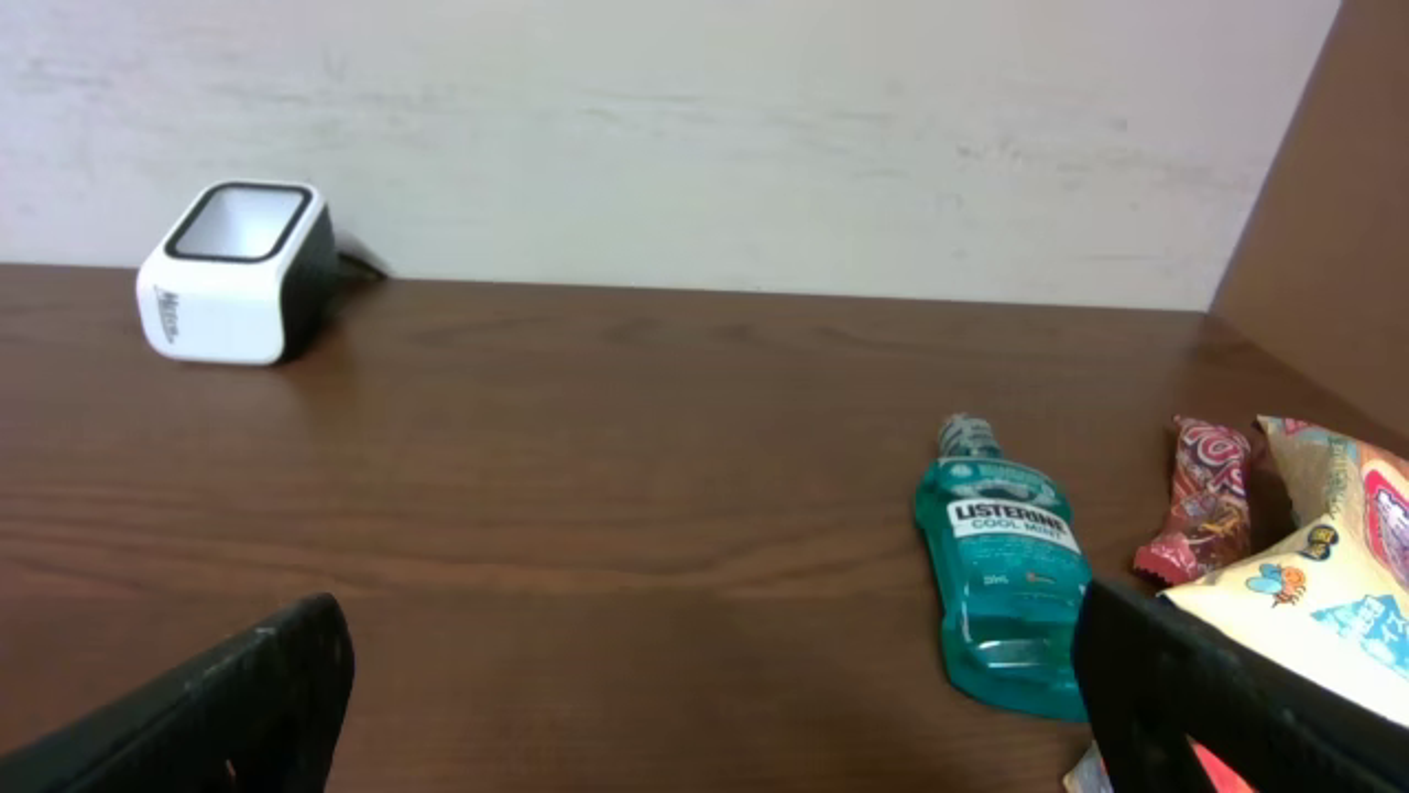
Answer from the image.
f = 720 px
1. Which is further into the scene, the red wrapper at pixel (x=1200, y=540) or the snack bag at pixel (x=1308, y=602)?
the red wrapper
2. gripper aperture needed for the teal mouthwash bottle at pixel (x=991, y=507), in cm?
6.5 cm
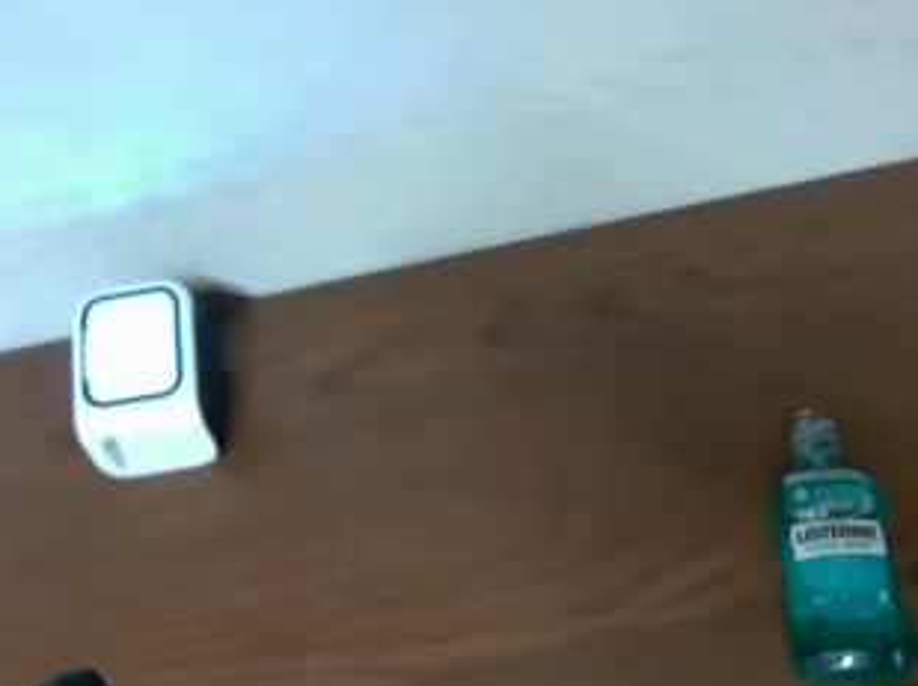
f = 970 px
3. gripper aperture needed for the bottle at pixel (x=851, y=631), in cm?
6.3 cm
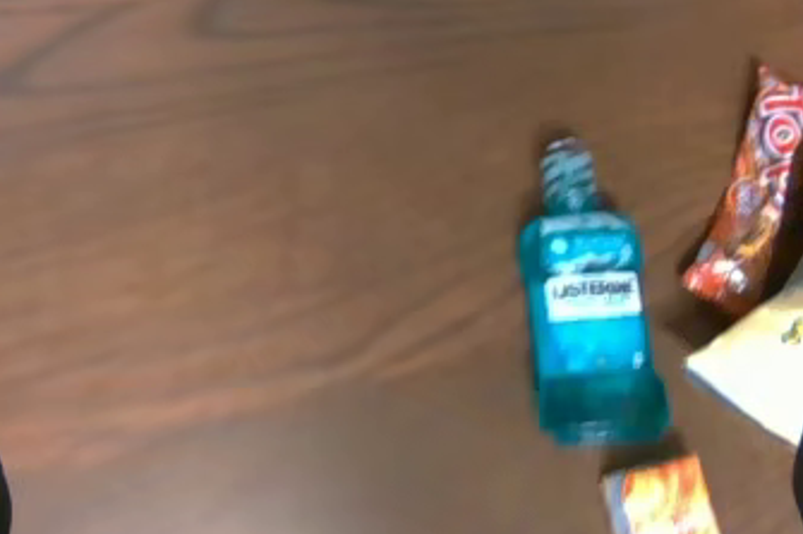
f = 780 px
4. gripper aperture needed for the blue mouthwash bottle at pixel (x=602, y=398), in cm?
6.8 cm
